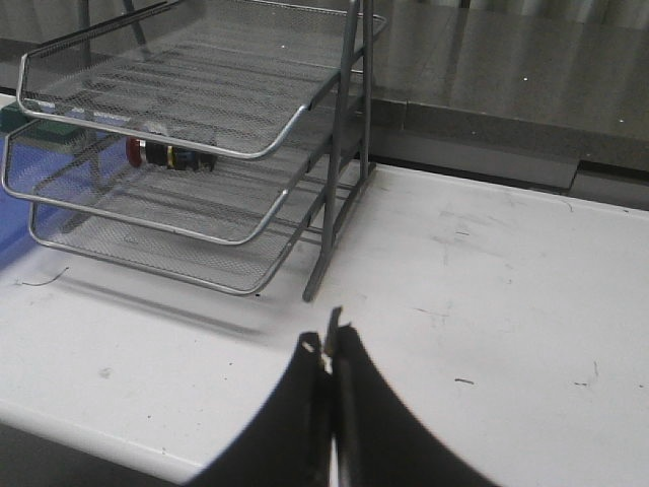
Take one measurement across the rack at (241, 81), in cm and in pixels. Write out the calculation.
Actual size ≈ 35.5 cm
Edge pixels: (32, 122), (367, 153)
Size in the image = √((367 - 32)² + (153 - 122)²) = 336 px
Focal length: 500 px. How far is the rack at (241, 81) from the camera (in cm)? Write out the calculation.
Distance = focal length × actual size / size in the image = 500 × 35.5 / 336 = 52.8 cm
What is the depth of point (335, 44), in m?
0.61
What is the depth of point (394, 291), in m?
0.50
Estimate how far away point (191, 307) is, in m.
0.46
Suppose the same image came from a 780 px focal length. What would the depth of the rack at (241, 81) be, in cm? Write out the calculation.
Distance = focal length × actual size / size in the image = 780 × 35.5 / 336 = 82.4 cm
